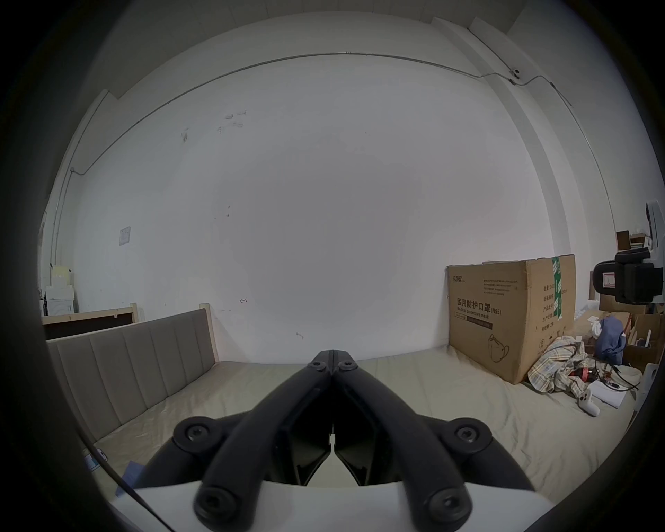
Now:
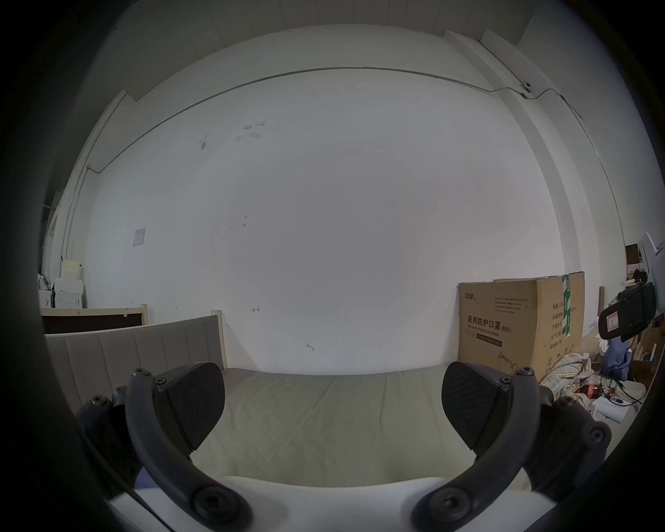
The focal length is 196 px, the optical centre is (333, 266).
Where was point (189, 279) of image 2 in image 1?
[176, 274]
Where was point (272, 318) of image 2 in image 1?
[260, 308]
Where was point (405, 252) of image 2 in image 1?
[390, 236]
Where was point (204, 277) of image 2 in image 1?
[190, 271]
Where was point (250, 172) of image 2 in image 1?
[233, 162]
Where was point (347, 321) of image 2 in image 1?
[334, 307]
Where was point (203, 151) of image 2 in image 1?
[185, 144]
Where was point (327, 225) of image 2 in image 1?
[311, 211]
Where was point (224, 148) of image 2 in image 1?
[206, 139]
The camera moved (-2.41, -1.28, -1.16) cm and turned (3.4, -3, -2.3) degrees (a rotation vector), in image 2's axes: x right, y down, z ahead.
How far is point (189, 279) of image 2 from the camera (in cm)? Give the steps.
Match in image 1: (176, 274)
Lens distortion: too large to triangulate
Depth by eye ≈ 118.6 cm
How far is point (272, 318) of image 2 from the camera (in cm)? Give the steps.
Match in image 1: (260, 308)
Lens distortion: small
Without the rotation = (260, 308) rotated by (-3.4, 3, 2.3) degrees = (269, 317)
Shift in x = 269 − 272 = -3 px, too small to triangulate
Depth by eye ≈ 112.4 cm
